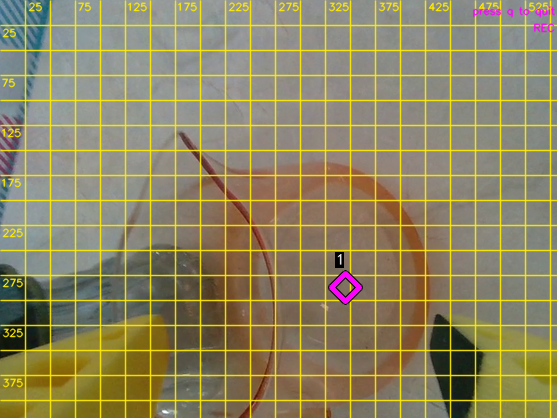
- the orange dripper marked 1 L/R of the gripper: right
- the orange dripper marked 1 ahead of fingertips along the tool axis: 6.7 cm
